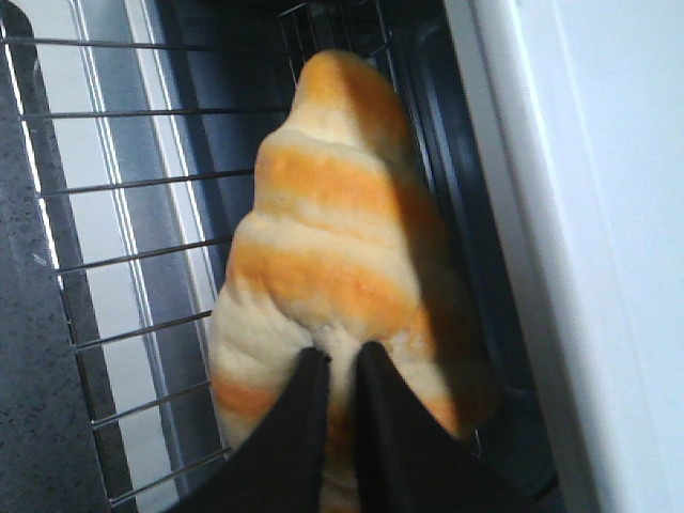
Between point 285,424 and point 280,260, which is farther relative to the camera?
point 280,260

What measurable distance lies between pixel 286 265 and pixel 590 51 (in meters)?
0.073

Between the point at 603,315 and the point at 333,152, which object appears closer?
the point at 603,315

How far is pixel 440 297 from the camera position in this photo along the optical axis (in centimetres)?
11.7

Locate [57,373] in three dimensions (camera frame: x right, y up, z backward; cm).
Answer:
(-11.7, -5.2, -21.4)

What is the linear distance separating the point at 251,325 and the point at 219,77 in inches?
6.63

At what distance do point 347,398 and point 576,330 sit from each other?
1.79 inches

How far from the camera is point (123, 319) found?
203 mm

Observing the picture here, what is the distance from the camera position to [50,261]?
21.4 centimetres

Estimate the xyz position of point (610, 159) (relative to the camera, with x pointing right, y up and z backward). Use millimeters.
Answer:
(51, 16, -101)

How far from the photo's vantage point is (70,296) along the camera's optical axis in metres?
0.214

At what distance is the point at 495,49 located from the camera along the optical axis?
0.090 metres

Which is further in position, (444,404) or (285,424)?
(444,404)

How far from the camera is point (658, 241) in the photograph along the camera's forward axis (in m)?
0.109

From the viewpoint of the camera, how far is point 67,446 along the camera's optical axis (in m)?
0.209

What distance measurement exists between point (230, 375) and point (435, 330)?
4.6cm

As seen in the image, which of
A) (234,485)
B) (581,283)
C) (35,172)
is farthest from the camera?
(35,172)

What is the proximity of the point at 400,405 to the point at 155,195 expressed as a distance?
16.2 cm

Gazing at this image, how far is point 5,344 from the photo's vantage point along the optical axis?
20.5cm

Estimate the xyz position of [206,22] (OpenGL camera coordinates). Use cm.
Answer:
(-6.5, 10.4, -24.6)

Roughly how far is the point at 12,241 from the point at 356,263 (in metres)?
0.171

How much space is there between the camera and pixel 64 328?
21.5 cm

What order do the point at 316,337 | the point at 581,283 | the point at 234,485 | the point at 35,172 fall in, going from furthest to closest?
1. the point at 35,172
2. the point at 316,337
3. the point at 581,283
4. the point at 234,485
